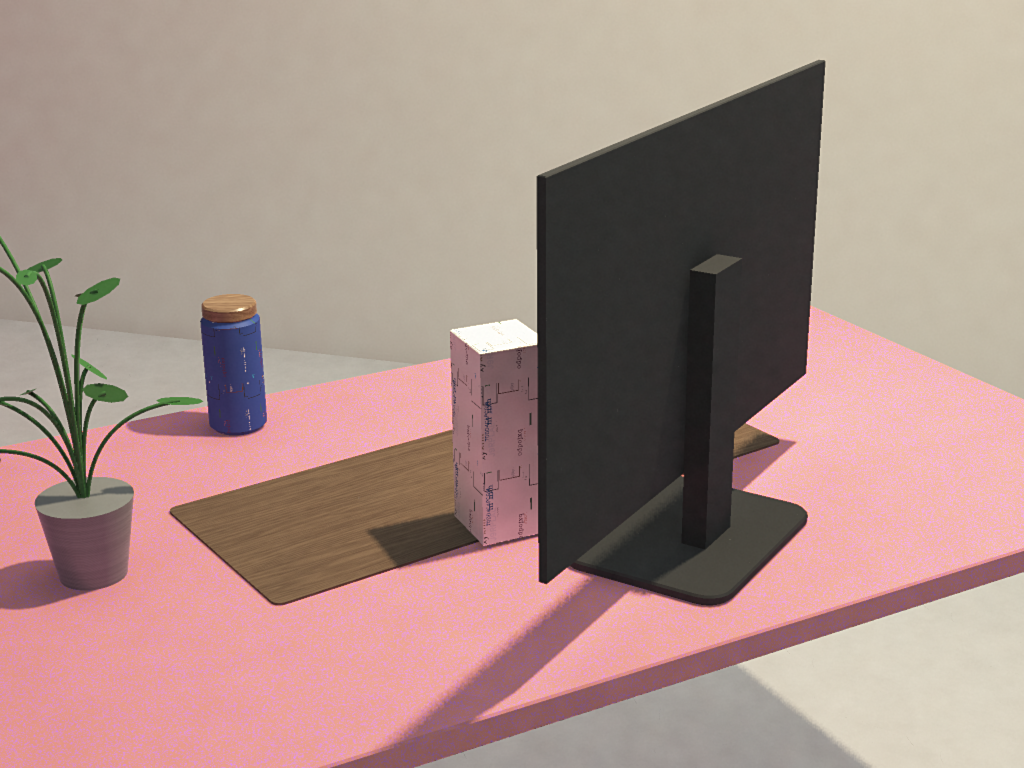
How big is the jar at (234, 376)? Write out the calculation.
Physical size ≈ 15.7 cm
Edge pixels: (227, 294), (239, 434)
Apparent size = √((239 − 227)² + (434 − 294)²) = 141 px
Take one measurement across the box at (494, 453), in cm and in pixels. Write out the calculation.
Physical size ≈ 20.9 cm
Edge pixels: (493, 323), (496, 542)
Apparent size = √((496 − 493)² + (542 − 323)²) = 219 px
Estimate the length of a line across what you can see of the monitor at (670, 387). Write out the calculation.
Physical size ≈ 42.3 cm
Edge pixels: (662, 593), (681, 116)
Apparent size = √((681 − 662)² + (593 − 116)²) = 477 px
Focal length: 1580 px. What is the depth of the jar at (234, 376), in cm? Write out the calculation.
Distance from the camera = focal length × physical size ÷ apparent size = 1580 × 15.7 ÷ 141 = 175.9 cm
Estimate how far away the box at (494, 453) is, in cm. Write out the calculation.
Distance from the camera = focal length × physical size ÷ apparent size = 1580 × 20.9 ÷ 219 = 150.8 cm
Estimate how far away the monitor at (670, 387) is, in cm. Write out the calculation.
Distance from the camera = focal length × physical size ÷ apparent size = 1580 × 42.3 ÷ 477 = 140.1 cm
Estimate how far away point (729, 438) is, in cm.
147.8
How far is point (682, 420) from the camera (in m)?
1.443
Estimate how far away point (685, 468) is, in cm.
146.1
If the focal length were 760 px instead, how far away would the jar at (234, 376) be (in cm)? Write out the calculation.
Distance from the camera = focal length × physical size ÷ apparent size = 760 × 15.7 ÷ 141 = 84.6 cm
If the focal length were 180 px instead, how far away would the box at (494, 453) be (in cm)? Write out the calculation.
Distance from the camera = focal length × physical size ÷ apparent size = 180 × 20.9 ÷ 219 = 17.2 cm
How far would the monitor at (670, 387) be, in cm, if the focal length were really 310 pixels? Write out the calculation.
Distance from the camera = focal length × physical size ÷ apparent size = 310 × 42.3 ÷ 477 = 27.5 cm
